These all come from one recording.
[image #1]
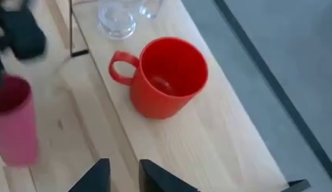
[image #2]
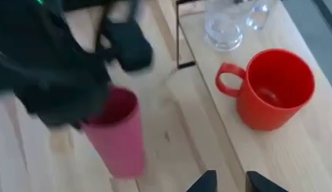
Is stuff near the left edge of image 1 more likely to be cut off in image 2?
No.
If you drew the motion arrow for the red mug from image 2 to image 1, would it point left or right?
Left.
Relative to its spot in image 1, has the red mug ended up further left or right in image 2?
Right.
